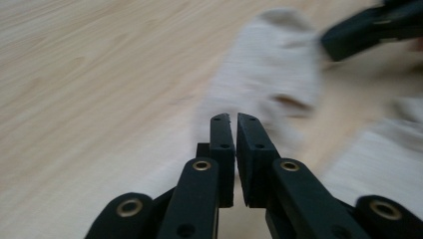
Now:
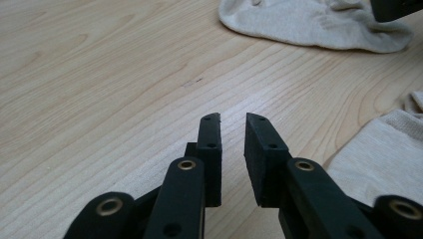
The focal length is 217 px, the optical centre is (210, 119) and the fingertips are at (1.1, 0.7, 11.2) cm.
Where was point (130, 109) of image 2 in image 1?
[124, 130]
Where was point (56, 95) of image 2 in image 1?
[54, 120]
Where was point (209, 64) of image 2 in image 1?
[198, 80]
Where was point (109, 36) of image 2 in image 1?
[103, 57]
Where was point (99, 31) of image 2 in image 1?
[94, 53]
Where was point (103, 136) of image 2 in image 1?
[98, 159]
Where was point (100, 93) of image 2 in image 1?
[95, 115]
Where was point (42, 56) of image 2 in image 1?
[41, 82]
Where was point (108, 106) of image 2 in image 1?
[103, 128]
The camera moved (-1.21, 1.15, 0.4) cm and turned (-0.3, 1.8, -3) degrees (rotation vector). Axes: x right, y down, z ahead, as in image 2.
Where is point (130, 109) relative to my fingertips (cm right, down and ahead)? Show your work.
Same point in image 1: (124, 130)
Lens distortion: small
Corrected for the turn = (124, 130) rotated by (0.3, -1.8, 3) degrees = (116, 124)
Shift in y = 124 - 109 = 15 px
Pixels from centre = 124 - 119 = 5 px
Depth = (focal length × move down - pixels from centre × move ahead) / shift = (217 × 1.15 - 5 × 0.4) / 15 = (249.55 - 2) / 15 = 247.55 / 15 = 16.5 cm
Right of the camera = (x - centre x) × depth / focal length = (130 - 210) × 16.5 / 217 = -6.1 cm
Down from the camera = (y - centre y) × depth / focal length = (109 - 119) × 16.5 / 217 = -0.8 cm
Offset = (right, down, depth) - fingertips = (-6.1, -0.8, 16.5) - (1.1, 0.7, 11.2) = (-7.2, -1.5, 5.3) cm
Between the fingers? no
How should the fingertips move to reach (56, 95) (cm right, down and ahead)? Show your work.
Same point in image 1: (54, 120)
Lens distortion: small
Corrected for the turn = (54, 120) rotated by (0.3, -1.8, 3) degrees = (44, 110)
Shift in y = 110 - 95 = 15 px
Pixels from centre = 110 - 119 = -9 px
Depth = (focal length × move down - pixels from centre × move ahead) / shift = (217 × 1.15 - (-9) × 0.4) / 15 = (249.55 - (-3.6)) / 15 = 253.15 / 15 = 16.9 cm
Right of the camera ≈ -12.2 cm
Down from the camera ≈ -1.9 cm
Offset = (right, down, depth) - fingertips = (-12.2, -1.9, 16.9) - (1.1, 0.7, 11.2) = (-13.3, -2.6, 5.7) cm
Between the fingers? no
